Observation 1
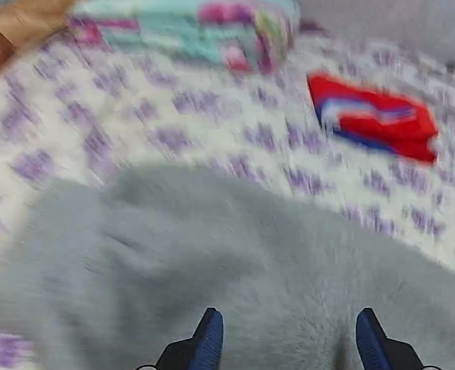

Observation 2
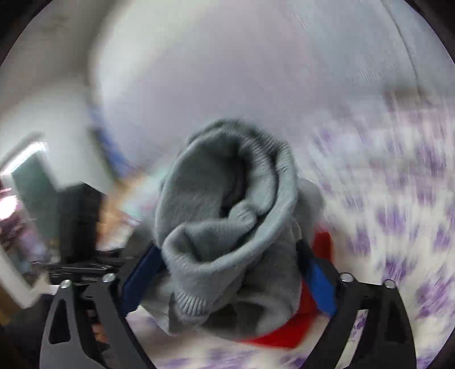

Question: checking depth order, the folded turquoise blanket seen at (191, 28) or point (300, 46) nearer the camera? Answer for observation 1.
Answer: The folded turquoise blanket seen at (191, 28)

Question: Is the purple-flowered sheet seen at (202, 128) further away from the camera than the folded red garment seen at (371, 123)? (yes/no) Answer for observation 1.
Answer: No

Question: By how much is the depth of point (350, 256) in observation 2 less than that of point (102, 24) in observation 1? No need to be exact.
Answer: 33 cm

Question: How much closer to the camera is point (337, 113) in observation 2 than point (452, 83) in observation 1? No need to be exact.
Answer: 36 cm

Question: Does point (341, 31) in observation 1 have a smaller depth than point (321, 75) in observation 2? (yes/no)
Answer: No

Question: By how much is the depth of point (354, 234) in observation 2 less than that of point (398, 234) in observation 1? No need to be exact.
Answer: 9 cm

